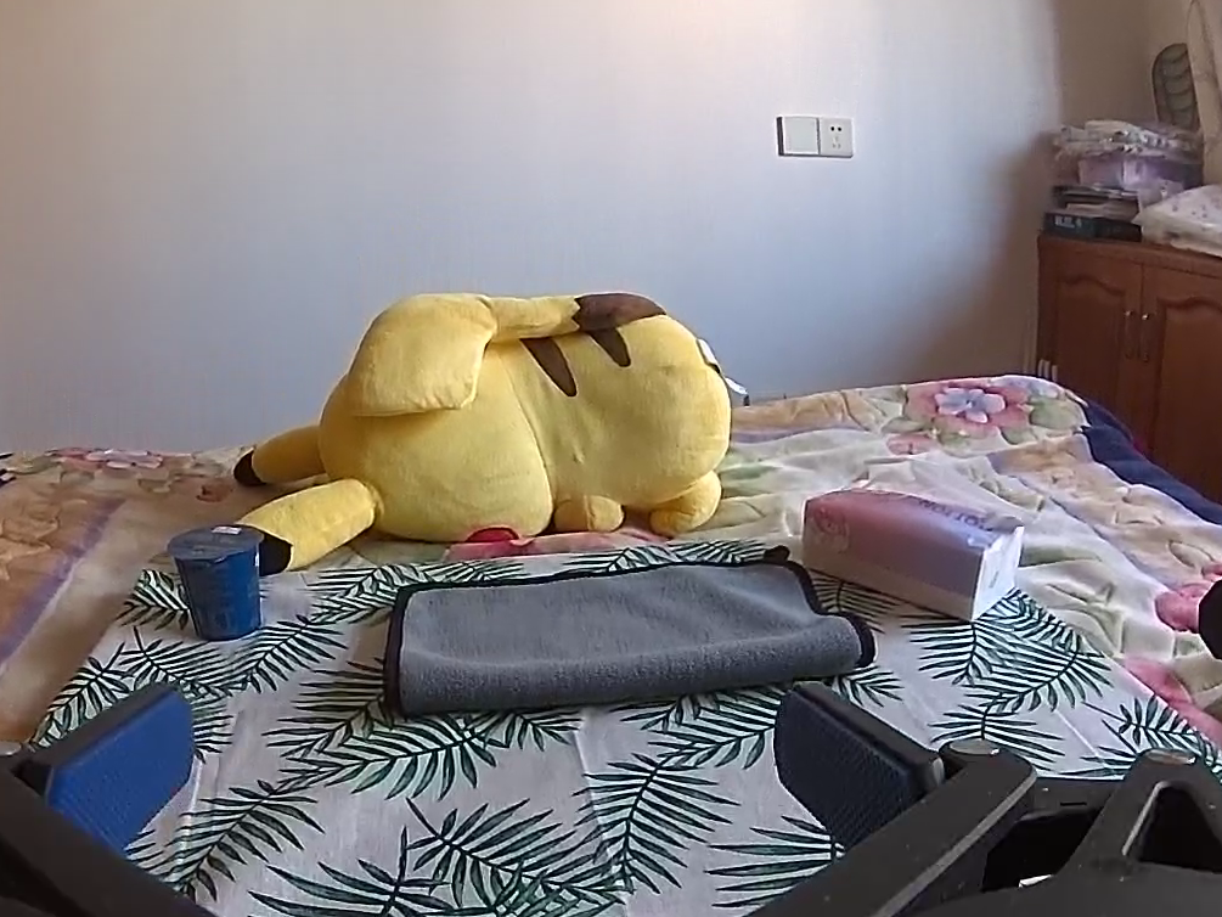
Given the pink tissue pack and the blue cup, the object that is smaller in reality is the blue cup.
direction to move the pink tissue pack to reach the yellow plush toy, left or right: left
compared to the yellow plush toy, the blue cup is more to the left in this shot.
